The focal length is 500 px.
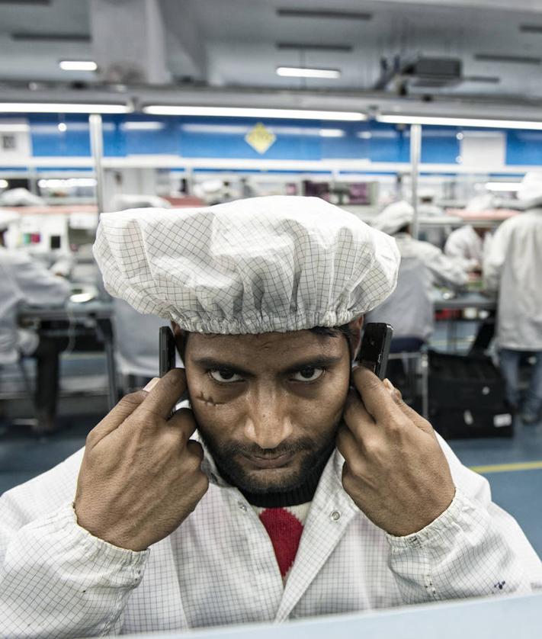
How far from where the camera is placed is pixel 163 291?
2.64ft

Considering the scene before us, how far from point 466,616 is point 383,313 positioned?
3262 millimetres

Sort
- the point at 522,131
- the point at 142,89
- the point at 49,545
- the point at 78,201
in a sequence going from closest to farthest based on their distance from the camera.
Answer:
the point at 49,545, the point at 142,89, the point at 78,201, the point at 522,131

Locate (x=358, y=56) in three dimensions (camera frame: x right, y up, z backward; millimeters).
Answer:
(1430, 4285, -8188)

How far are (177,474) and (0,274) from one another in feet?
10.4

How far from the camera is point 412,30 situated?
22.7ft

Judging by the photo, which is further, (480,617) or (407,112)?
(407,112)

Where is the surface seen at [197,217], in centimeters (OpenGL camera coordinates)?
(-11, 15, -75)

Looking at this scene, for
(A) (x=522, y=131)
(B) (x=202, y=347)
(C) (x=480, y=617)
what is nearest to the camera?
(C) (x=480, y=617)

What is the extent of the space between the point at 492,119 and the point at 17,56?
800 cm

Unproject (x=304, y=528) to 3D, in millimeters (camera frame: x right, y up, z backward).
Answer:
(64, -400, -959)

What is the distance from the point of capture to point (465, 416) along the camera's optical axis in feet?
12.6

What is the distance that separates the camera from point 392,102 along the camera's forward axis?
3758mm

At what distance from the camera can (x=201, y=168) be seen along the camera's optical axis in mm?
7008

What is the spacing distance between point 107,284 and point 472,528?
0.73 meters

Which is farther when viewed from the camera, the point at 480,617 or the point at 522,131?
the point at 522,131

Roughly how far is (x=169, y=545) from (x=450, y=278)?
12.4ft

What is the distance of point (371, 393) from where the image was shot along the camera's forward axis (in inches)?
34.0

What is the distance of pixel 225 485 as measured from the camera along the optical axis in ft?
3.21

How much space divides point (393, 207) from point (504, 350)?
151cm

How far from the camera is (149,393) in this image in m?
0.87

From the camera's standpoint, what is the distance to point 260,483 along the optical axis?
89cm

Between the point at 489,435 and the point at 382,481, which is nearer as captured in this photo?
the point at 382,481
